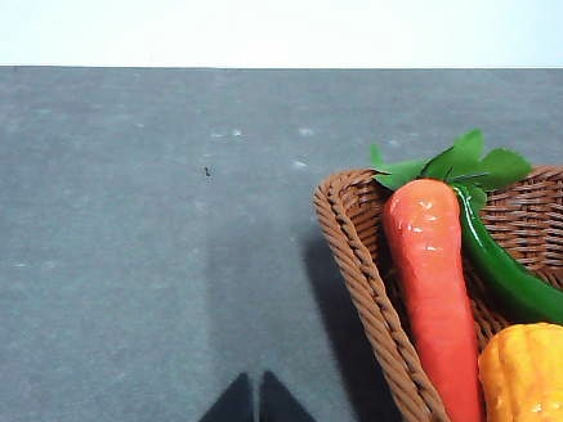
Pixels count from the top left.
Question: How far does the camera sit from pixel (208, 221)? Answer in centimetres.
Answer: That's 41 cm.

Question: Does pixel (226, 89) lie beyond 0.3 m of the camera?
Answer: Yes.

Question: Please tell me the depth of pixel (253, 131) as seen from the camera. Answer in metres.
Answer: I'd estimate 0.56 m.

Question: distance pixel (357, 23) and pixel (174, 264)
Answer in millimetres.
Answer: I get 471 mm.

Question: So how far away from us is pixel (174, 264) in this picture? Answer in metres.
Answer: Maybe 0.36 m.

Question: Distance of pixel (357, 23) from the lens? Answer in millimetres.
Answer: Somewhere near 724 mm.

